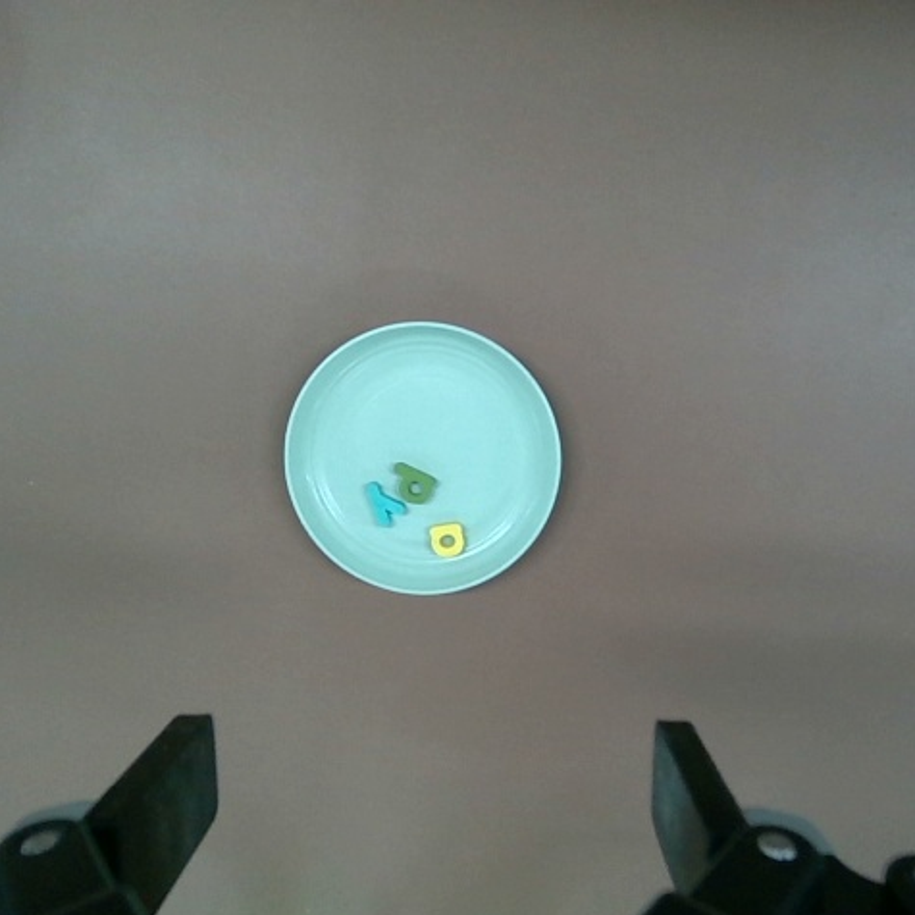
**Question:** up or down in the picture so the gripper points at the green plate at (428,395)
**Answer:** up

**Question:** In the photo, does the green plate appear to the left of the hand? Return a boolean.
**Answer:** true

**Question:** What is the projected distance from the fingertips to the green plate along the approach direction?
**Answer:** 38.9 cm

